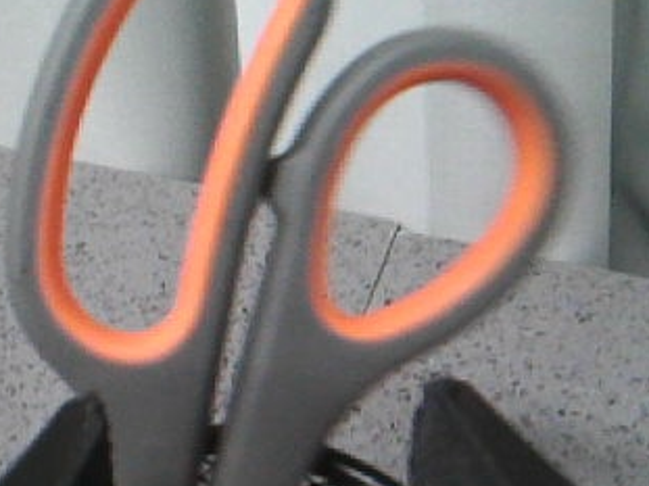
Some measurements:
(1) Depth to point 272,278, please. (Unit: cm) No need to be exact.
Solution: It's 15 cm away.
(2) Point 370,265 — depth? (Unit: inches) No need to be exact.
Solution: I'd say 14 in.
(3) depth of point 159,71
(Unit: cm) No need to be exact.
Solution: It's 38 cm away.
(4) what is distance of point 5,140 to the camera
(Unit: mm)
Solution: The camera is 405 mm from point 5,140.
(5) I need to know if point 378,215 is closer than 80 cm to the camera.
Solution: yes
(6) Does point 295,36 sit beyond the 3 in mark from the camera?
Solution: yes
